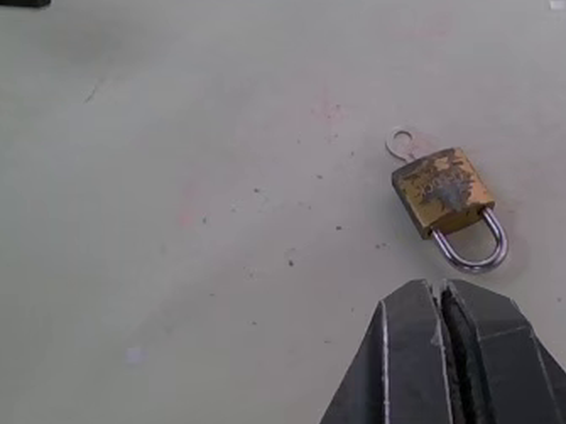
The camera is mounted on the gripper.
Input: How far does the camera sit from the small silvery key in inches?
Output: 8.8
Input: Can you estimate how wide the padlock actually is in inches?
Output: 0.9
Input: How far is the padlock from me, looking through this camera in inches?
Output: 7.8
